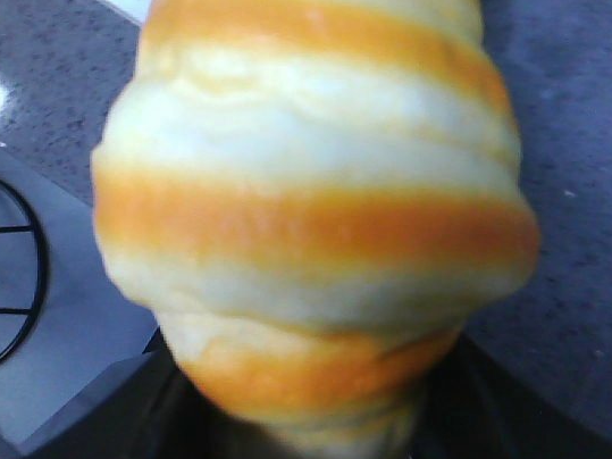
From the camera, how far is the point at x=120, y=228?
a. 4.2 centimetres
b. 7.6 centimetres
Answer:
b
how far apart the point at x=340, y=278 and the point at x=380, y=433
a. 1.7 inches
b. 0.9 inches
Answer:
b
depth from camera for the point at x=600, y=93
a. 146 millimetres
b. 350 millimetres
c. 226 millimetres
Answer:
c
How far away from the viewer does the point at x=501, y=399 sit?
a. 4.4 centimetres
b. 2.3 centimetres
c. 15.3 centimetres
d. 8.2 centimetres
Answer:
d
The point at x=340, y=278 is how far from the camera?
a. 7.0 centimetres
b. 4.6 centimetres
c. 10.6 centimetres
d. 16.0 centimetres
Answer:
a
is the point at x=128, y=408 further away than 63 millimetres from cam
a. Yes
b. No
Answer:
a
